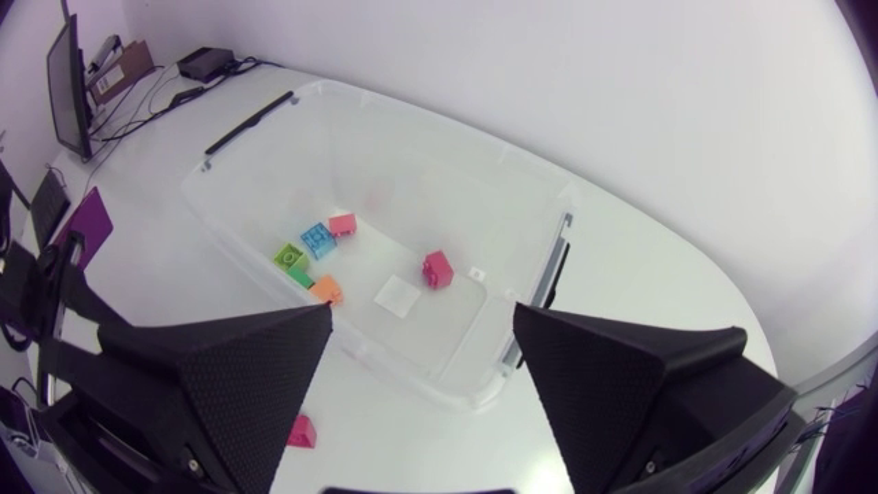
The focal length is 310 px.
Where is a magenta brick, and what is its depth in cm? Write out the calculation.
Location: (439, 268)
Edges: (429, 254), (443, 287)
Span in the image = √((443 - 429)² + (287 - 254)²) = 36 px
True span ≈ 4.0 cm
Distance = focal length · true span / span in the image = 310 · 4.0 / 36 = 34.4 cm
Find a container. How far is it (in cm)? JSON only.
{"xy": [412, 124], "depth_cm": 26.5}
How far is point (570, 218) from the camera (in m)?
0.206
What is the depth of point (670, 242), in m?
0.419
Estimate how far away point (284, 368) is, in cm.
7.1
